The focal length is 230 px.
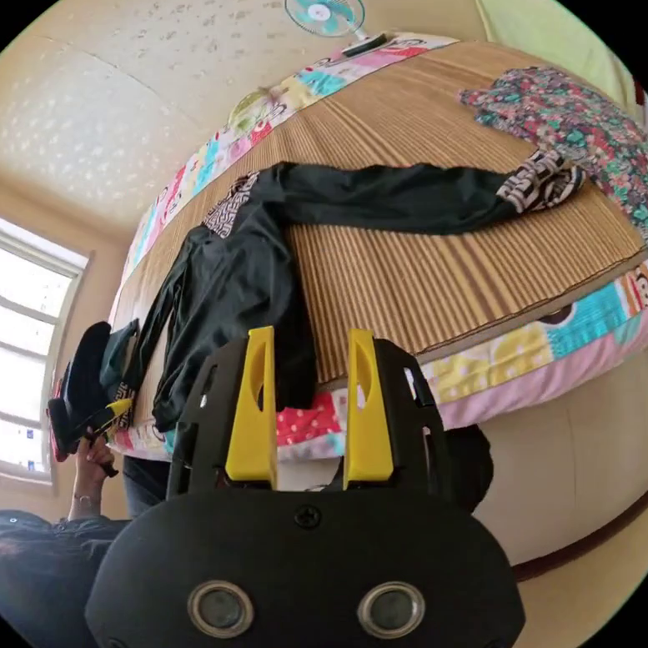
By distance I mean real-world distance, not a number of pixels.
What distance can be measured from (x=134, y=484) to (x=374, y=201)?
921 mm

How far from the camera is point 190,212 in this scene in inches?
29.24

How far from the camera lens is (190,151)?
44.84 inches

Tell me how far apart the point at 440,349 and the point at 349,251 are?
0.17 meters

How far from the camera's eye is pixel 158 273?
28.09 inches

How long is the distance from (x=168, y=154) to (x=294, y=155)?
1.35 metres

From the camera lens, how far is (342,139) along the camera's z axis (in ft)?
1.35

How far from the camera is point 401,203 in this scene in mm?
261

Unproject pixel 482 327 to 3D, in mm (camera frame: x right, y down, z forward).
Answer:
(151, 1, 195)

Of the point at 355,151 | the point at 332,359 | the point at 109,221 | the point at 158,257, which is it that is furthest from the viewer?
the point at 109,221

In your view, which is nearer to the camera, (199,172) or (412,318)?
(412,318)

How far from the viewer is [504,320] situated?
0.18 metres

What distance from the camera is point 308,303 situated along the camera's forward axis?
0.30 m

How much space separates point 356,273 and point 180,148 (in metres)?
1.67

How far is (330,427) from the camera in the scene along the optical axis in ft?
0.80

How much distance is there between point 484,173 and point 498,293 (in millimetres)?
157

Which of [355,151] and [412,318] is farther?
[355,151]

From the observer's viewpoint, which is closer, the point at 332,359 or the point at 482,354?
the point at 482,354

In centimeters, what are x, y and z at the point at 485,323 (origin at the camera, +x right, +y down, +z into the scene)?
(15.4, -0.3, 19.3)

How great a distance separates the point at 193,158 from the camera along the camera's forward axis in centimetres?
114.2

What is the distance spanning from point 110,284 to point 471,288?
2242 millimetres

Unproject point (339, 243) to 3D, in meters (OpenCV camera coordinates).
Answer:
(0.023, -0.113, 0.316)

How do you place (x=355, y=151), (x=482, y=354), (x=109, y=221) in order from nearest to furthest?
(x=482, y=354)
(x=355, y=151)
(x=109, y=221)
